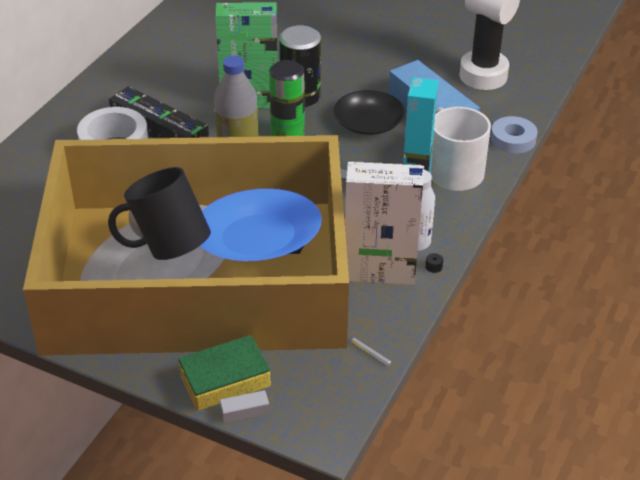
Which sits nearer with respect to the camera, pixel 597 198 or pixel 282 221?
pixel 282 221

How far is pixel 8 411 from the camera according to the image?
2.105 m

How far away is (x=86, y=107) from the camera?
190.7 cm

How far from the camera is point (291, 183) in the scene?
1.698m

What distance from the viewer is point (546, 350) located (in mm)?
2642

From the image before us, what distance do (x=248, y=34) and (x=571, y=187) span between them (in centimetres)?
148.9

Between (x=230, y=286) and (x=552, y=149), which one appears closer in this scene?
(x=230, y=286)

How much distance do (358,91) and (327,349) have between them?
21.65 inches

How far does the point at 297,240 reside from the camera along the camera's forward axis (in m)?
1.529

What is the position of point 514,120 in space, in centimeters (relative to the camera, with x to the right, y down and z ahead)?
(31.0, -19.1, 185.6)

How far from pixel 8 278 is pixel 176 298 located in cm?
30.3

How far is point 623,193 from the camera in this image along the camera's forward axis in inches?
120.20

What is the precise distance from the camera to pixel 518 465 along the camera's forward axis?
240.5cm

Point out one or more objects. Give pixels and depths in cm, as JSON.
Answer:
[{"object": "plate", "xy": [260, 224], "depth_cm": 157.6}]

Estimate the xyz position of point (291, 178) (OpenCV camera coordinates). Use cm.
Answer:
(-4.1, -8.9, 169.1)

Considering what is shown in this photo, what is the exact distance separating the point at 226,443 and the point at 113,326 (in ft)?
0.682

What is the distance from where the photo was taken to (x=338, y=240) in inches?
58.82
